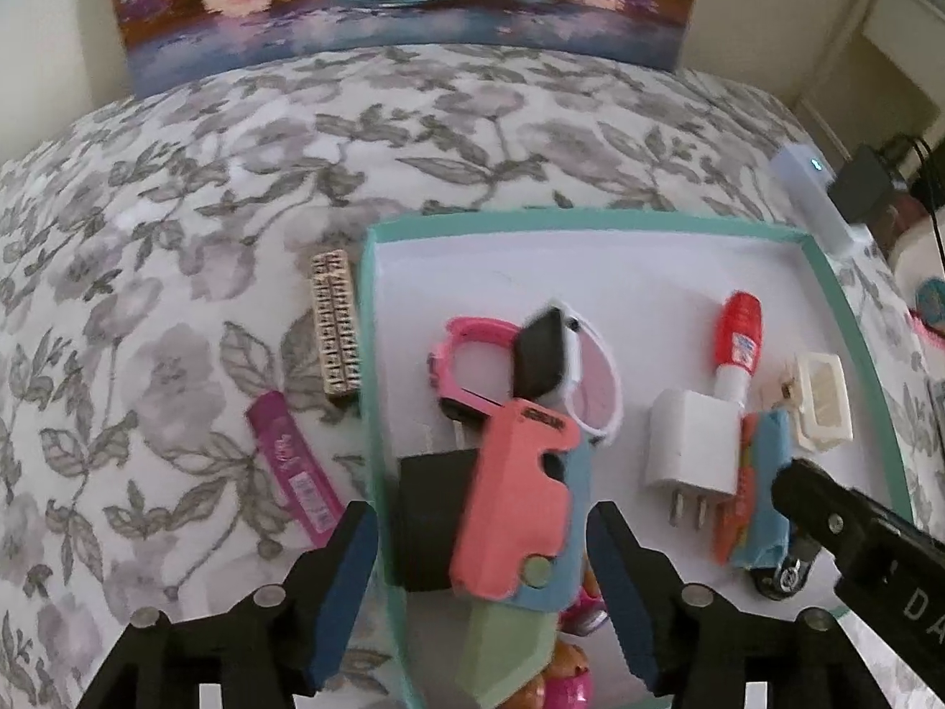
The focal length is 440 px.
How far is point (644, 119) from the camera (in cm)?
29.6
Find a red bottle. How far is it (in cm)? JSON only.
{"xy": [741, 341], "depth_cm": 20.0}
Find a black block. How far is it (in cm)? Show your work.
Location: (427, 523)
Edge pixels: (409, 592), (438, 453)
Span in pixels = sqrt((438 - 409)**2 + (592 - 453)**2) = 142 px
Real span ~ 5.2 cm
Distance = focal length * real span / span in pixels = 440 * 5.2 / 142 = 16.1 cm
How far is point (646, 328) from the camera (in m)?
0.219
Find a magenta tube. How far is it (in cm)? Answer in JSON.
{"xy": [297, 472], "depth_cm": 17.5}
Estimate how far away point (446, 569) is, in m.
0.147
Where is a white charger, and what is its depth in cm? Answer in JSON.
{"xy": [689, 451], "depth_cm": 16.9}
